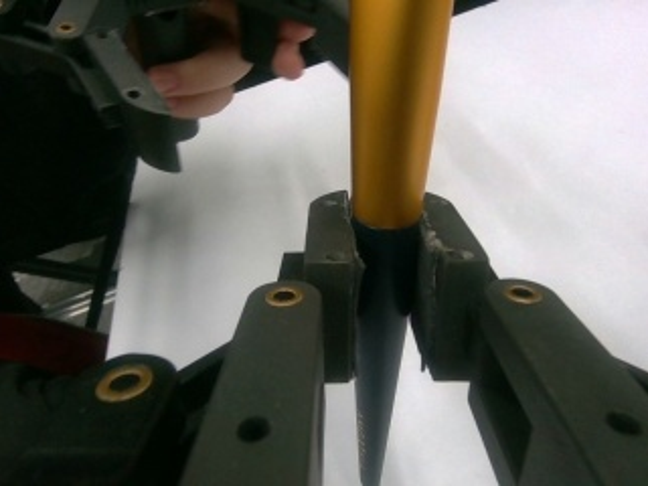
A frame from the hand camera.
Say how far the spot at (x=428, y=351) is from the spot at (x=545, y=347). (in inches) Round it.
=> 1in
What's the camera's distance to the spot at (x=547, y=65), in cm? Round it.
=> 33cm
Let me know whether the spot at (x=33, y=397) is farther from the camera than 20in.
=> Nope
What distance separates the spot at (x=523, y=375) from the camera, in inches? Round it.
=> 2in
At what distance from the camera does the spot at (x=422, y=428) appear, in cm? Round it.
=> 17cm
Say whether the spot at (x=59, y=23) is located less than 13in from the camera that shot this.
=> Yep
